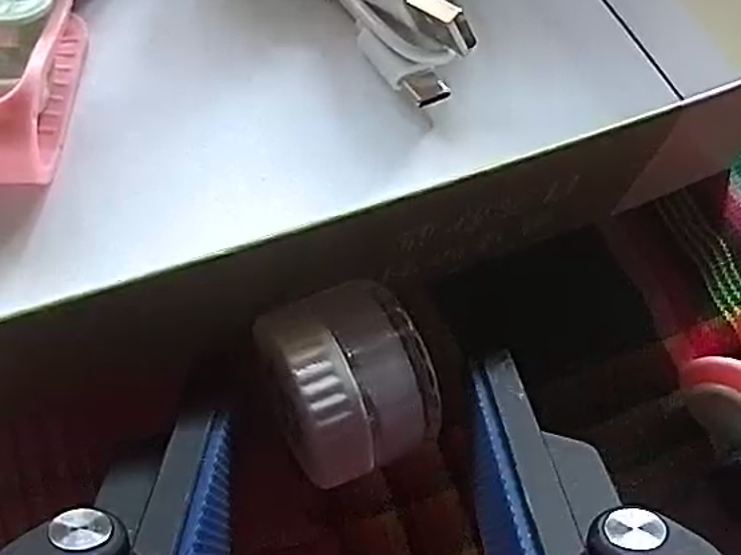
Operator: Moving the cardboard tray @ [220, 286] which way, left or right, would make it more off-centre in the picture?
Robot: Left
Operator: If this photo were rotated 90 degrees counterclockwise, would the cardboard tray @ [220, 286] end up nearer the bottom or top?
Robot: Bottom
